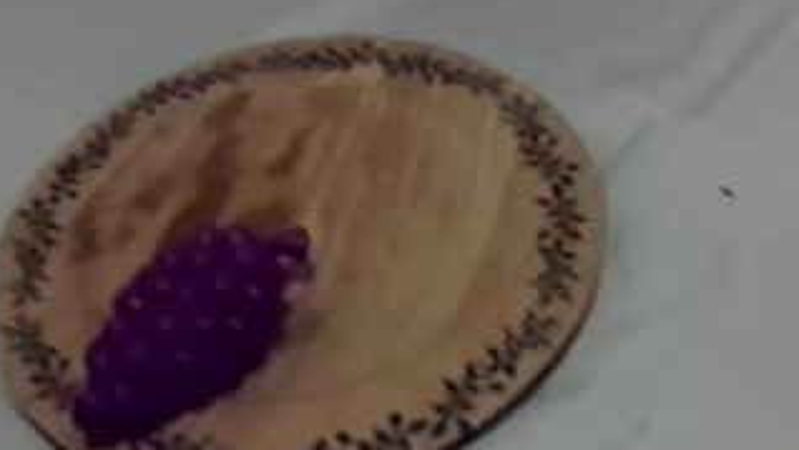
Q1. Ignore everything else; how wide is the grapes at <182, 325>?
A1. 0.063 meters

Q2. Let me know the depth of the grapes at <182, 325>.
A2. 0.383 meters

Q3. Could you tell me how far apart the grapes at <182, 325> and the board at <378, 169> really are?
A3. 0.156 meters

